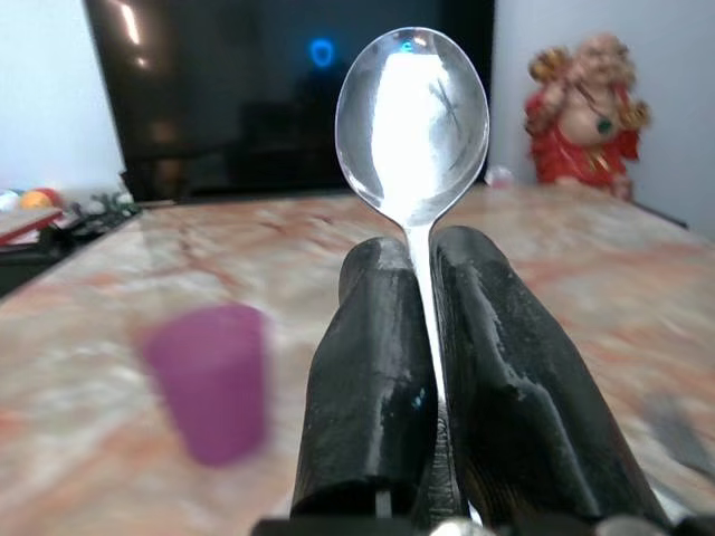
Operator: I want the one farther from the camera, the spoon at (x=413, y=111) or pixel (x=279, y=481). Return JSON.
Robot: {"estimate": "pixel (x=279, y=481)"}
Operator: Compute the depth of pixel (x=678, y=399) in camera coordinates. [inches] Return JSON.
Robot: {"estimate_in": 12.5}
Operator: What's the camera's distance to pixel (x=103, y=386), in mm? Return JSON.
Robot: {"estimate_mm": 371}
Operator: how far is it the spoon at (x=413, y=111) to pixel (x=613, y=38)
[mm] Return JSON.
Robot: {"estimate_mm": 1390}
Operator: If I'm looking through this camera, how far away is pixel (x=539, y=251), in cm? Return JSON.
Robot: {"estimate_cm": 59.1}
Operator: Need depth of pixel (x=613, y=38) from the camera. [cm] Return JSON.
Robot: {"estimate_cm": 119.7}
